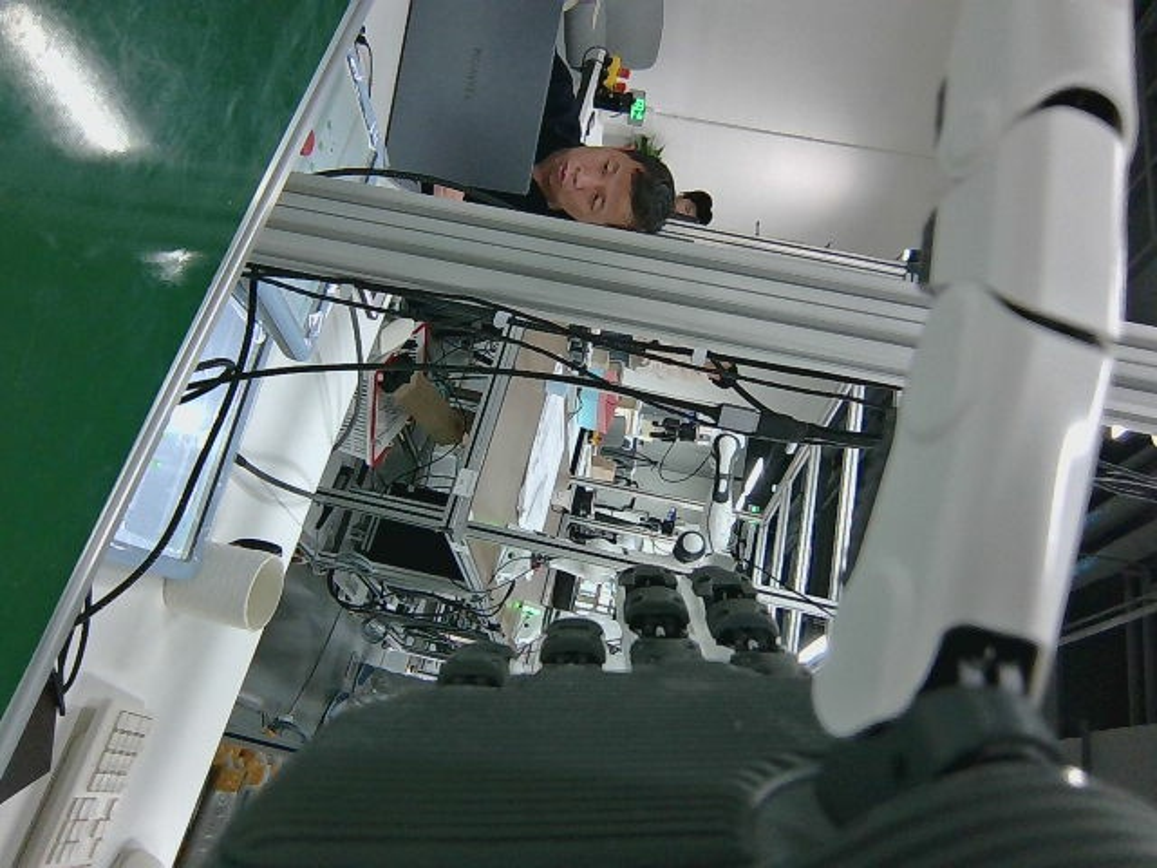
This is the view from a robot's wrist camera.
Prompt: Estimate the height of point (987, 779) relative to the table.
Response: 212 millimeters

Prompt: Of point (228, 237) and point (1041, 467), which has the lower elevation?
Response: Point (228, 237)

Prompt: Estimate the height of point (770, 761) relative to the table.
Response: 198 millimeters

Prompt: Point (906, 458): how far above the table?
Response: 205 millimeters

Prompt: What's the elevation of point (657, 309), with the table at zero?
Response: 192 millimeters

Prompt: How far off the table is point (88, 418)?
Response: 0 millimeters

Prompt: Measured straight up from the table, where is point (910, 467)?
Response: 205 millimeters

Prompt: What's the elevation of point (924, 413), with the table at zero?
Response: 205 millimeters

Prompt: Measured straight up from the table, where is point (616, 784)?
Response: 182 millimeters

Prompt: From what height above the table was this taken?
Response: 173 millimeters

